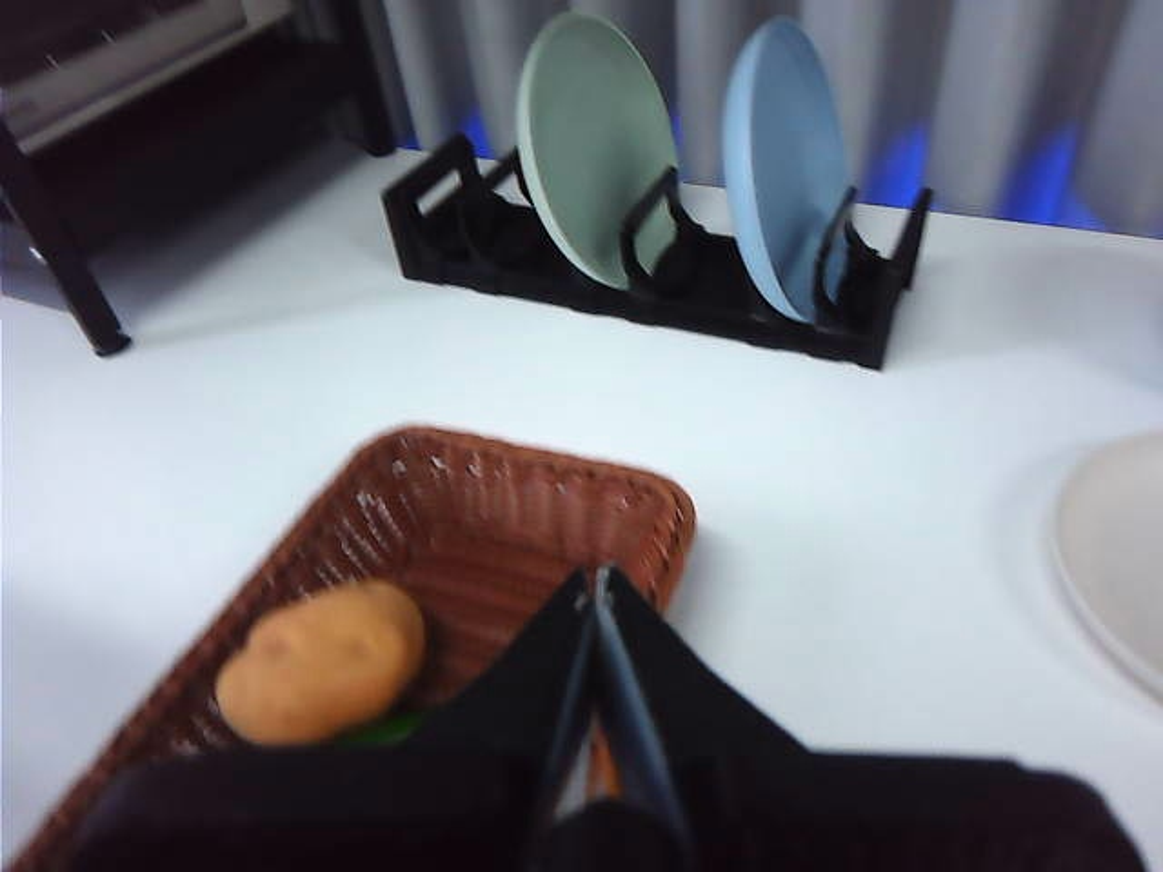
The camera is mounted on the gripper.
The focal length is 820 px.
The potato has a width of 6 cm.
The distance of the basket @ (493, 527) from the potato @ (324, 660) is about 14 cm.
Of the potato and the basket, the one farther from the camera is the basket.
